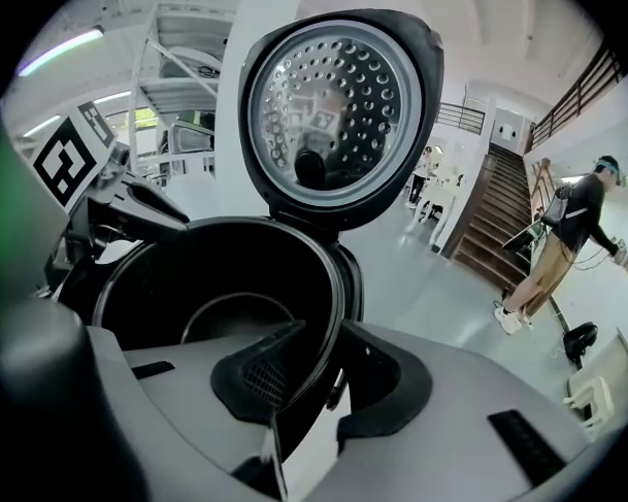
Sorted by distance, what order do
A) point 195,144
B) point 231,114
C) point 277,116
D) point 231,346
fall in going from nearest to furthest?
1. point 231,346
2. point 277,116
3. point 231,114
4. point 195,144

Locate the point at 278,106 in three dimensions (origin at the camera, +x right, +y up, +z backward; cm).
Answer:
(-4.9, 19.0, -15.9)

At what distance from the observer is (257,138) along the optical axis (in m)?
0.198

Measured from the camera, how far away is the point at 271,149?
202 mm

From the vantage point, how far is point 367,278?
52.69 inches

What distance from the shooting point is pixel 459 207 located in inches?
51.18

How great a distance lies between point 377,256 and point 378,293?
0.525 metres

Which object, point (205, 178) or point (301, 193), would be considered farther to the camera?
point (205, 178)

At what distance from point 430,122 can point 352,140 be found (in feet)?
0.262

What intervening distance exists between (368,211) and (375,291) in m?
1.218

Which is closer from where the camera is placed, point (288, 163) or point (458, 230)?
point (288, 163)

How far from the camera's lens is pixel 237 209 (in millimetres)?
760

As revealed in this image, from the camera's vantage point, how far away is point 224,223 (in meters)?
0.168

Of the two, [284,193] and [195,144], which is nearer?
[284,193]

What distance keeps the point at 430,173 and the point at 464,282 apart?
300.7 centimetres

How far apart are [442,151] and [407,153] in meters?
5.679

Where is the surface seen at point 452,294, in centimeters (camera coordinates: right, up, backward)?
(132.7, -43.2, -115.8)

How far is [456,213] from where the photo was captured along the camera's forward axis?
1346 mm

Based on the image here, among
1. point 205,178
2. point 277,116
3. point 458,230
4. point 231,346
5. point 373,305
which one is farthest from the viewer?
point 205,178

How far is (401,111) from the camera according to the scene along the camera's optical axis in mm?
98

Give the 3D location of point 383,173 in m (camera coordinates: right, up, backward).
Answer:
(0.069, 0.078, -0.137)

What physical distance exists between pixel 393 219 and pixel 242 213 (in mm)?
2466

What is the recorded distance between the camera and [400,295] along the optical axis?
1.180 m
